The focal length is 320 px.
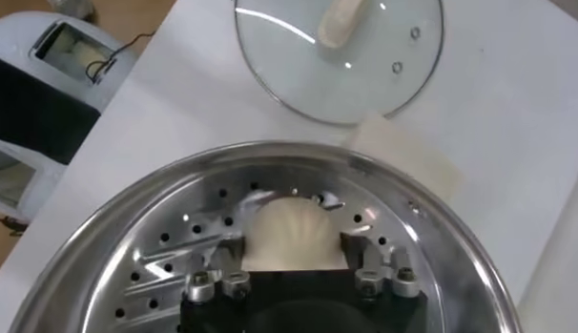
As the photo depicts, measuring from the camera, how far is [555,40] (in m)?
0.471

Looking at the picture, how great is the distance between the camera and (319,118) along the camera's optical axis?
40.9 cm

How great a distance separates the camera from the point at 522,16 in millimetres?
468

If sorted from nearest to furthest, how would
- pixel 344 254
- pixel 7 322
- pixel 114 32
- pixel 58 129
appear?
pixel 344 254 < pixel 7 322 < pixel 58 129 < pixel 114 32

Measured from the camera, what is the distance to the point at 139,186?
23.2 centimetres

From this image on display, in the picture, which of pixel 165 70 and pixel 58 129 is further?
pixel 58 129

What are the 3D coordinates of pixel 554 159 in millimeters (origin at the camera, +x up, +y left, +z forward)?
(9, -382, 451)

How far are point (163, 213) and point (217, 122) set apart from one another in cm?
17.7

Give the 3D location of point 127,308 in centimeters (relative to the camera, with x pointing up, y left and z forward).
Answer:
(-11.3, 12.8, 24.3)

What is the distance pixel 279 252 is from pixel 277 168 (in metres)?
0.065

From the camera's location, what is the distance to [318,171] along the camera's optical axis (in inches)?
9.89

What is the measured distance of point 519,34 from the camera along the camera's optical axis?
0.464m

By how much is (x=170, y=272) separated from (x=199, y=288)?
12.4cm

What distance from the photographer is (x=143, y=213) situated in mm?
242

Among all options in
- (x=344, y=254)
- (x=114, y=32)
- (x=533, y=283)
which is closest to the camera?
(x=344, y=254)

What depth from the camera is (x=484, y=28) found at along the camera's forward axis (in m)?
0.458

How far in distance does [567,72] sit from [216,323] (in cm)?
59.3

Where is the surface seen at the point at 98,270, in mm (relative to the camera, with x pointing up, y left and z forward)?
(-80, 146, 235)

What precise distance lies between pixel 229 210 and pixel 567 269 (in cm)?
47.4

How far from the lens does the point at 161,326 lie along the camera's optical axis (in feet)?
0.807

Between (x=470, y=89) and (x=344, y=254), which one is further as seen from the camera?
(x=470, y=89)

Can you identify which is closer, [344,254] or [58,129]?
[344,254]

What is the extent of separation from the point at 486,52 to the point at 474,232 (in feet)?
0.840
